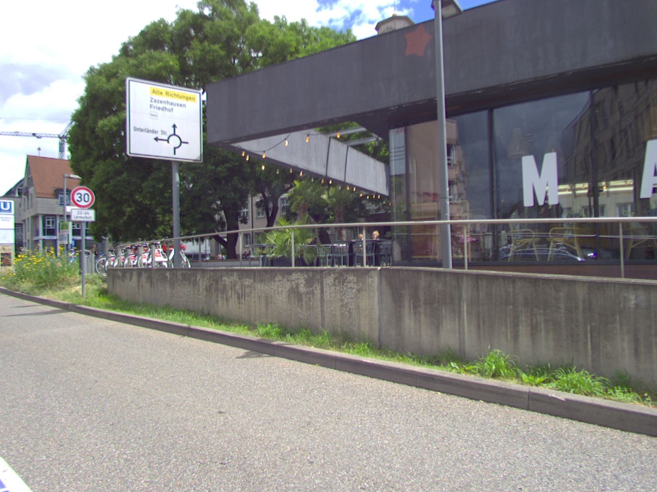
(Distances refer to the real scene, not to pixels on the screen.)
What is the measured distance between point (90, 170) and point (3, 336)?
20.9 meters

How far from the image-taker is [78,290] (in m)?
12.4

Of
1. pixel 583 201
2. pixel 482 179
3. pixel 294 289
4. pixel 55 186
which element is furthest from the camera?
pixel 55 186

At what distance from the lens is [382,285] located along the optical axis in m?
5.49

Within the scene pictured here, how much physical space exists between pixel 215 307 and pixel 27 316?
5153 mm

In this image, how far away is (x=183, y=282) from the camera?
8889 millimetres

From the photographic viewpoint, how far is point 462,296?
15.9 ft

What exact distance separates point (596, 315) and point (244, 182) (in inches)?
832

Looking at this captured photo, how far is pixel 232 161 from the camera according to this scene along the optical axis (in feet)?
73.2

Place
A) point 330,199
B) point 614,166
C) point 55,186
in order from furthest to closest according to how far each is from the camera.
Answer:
point 55,186 → point 330,199 → point 614,166

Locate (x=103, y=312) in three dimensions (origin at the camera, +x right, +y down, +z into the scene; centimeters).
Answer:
(-487, 140, 891)

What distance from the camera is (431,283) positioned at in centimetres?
505

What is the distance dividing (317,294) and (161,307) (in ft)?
16.5

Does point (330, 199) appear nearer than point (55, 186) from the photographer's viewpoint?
Yes

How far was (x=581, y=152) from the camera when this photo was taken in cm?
1105

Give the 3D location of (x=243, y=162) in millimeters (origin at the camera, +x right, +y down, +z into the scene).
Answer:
(-4576, -4345, 22519)

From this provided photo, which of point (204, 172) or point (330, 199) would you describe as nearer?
point (330, 199)

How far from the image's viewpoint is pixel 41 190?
61.2 m

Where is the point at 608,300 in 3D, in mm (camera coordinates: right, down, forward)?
(2519, 478, 4017)

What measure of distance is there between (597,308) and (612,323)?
171 mm

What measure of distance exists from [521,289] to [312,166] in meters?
9.87

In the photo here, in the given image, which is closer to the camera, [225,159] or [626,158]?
[626,158]

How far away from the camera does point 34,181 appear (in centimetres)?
6185
